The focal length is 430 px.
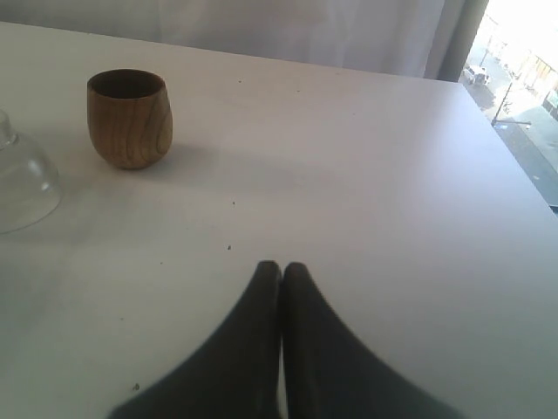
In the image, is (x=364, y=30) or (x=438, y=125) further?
(x=364, y=30)

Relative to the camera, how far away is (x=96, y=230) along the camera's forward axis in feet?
1.159

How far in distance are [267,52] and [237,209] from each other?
0.450 m

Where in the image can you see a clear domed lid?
(22, 179)

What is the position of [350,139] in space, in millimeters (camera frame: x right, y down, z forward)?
(89, -64, 532)

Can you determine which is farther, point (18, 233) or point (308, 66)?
point (308, 66)

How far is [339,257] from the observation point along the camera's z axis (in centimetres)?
36.3

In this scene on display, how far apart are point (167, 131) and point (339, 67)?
1.472ft

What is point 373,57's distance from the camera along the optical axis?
76.2cm

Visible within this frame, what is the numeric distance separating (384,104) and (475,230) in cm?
27.3

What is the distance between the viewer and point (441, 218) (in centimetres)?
42.4

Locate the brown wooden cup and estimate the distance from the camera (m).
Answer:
[129, 118], 0.374 m

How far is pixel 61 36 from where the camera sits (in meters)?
0.687

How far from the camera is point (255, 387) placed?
0.063 metres

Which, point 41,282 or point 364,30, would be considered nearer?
point 41,282

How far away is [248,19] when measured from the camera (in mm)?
729

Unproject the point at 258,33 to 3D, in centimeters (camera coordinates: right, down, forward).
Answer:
(-3.3, -27.1, 74.2)

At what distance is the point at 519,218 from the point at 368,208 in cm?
15.8

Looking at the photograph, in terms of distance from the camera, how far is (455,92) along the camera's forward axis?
707 mm
